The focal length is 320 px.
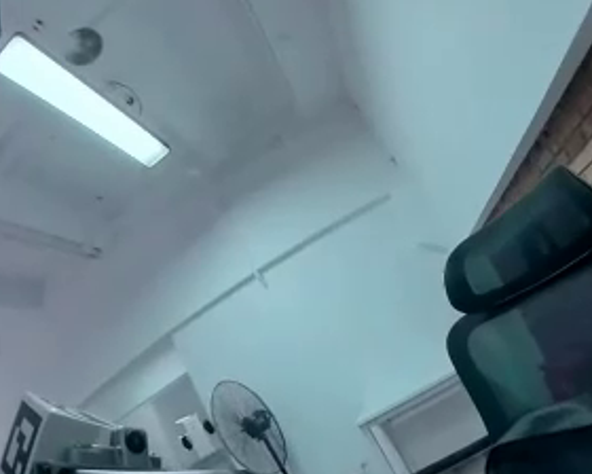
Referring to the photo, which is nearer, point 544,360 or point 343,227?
point 544,360

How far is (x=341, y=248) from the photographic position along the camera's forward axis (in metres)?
2.453

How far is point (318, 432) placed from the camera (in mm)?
2072

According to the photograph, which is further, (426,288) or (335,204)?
(335,204)

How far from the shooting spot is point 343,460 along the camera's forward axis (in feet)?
6.394

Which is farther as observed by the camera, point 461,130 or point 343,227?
point 343,227

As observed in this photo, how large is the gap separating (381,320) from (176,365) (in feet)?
6.286

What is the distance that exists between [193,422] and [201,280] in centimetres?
141.6

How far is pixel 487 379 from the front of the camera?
1.735 feet

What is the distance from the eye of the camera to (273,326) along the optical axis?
2434mm

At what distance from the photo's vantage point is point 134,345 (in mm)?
2801

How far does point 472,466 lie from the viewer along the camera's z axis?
157.2 centimetres

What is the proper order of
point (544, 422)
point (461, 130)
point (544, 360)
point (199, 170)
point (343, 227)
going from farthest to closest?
point (199, 170) > point (343, 227) > point (461, 130) > point (544, 360) > point (544, 422)

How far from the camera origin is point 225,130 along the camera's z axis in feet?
8.968

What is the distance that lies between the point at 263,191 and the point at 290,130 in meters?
0.605

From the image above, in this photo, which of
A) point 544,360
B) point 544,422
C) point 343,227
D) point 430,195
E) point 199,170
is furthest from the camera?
point 199,170

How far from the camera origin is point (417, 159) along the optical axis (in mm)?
2041

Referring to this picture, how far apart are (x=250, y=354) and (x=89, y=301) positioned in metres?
1.909

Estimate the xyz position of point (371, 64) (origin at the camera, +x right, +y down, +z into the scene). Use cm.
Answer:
(40.1, -105.3, 190.1)

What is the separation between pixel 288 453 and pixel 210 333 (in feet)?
3.838

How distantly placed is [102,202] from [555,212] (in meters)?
3.345

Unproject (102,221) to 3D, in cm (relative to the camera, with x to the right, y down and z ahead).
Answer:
(-188.5, -23.5, 312.4)

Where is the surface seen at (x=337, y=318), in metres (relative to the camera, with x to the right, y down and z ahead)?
(0.294, 0.591, 2.298)
